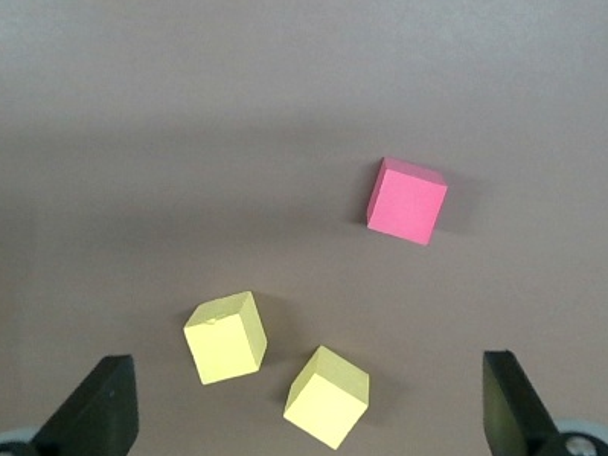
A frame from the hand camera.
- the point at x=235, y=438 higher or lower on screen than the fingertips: Lower
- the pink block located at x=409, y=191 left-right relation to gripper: Right
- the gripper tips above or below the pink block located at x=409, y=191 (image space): Below
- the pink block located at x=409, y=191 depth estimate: 54.1cm
